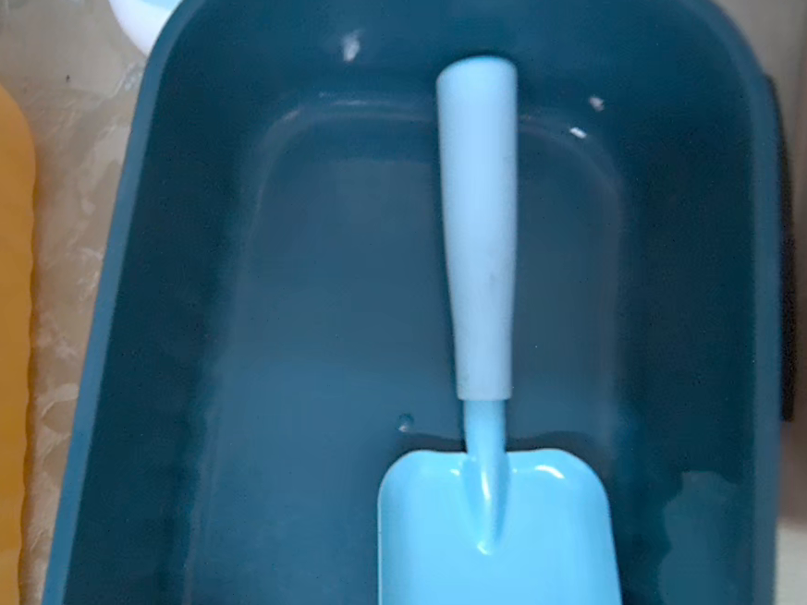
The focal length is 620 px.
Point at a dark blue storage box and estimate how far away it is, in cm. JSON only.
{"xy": [268, 355], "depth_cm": 21.8}
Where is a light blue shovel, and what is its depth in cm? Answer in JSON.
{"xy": [495, 551], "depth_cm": 19.2}
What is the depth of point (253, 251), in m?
0.22
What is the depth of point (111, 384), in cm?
16.2
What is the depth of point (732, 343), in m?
0.16
